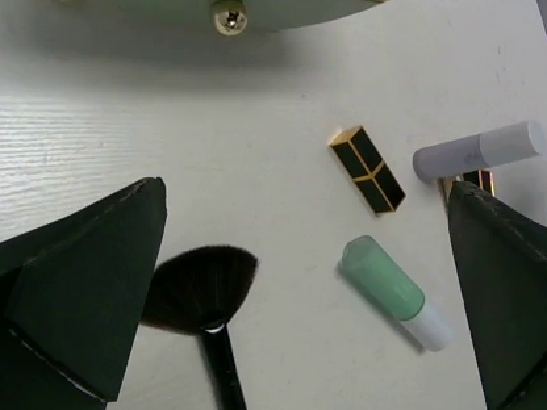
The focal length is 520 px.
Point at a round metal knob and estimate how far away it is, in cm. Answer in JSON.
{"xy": [229, 11], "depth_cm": 30.6}
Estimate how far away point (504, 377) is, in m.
0.103
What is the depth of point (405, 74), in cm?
51.8
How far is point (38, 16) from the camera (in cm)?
29.5
